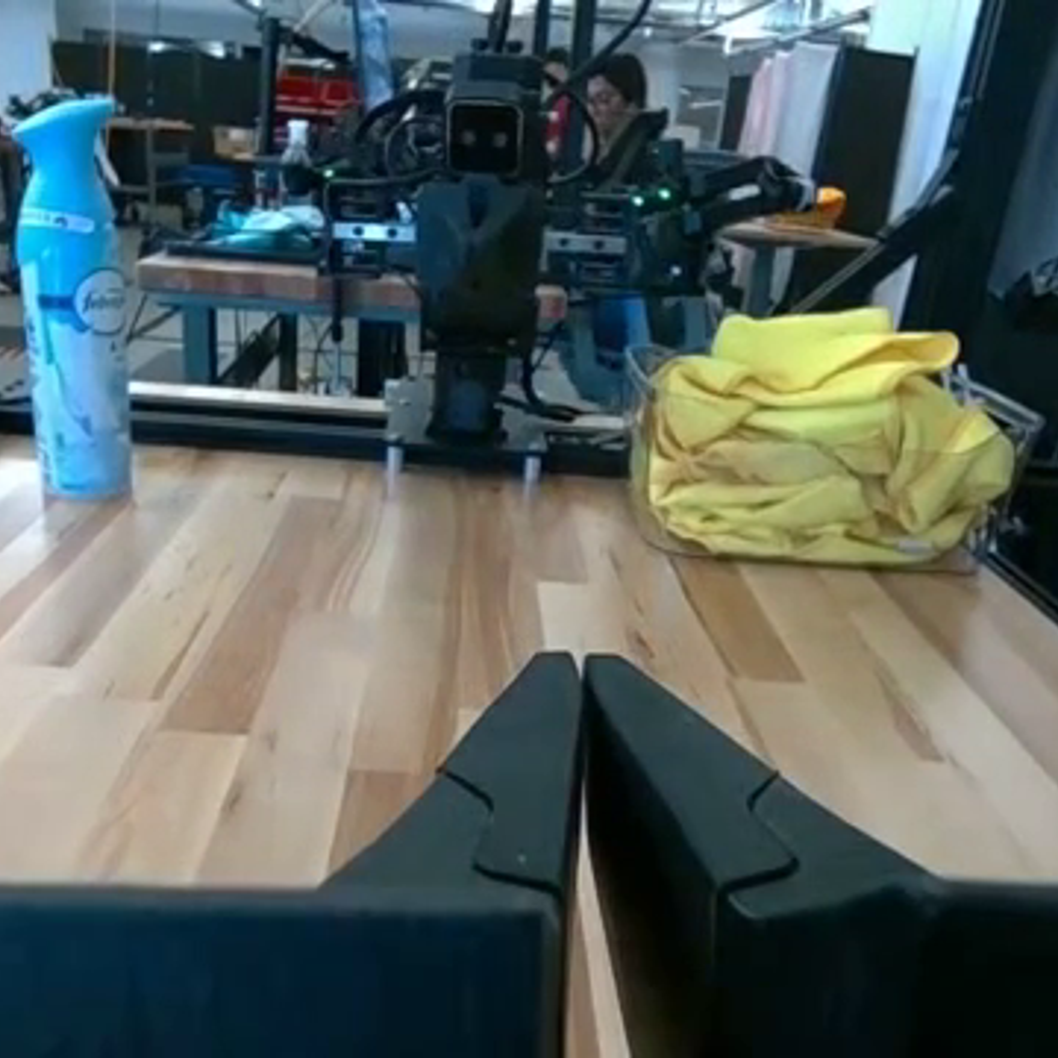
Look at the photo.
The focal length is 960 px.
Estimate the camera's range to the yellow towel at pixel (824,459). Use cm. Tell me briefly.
The yellow towel at pixel (824,459) is at a depth of 59.8cm.
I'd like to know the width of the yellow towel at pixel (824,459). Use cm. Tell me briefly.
The width across the yellow towel at pixel (824,459) works out to 22.3cm.
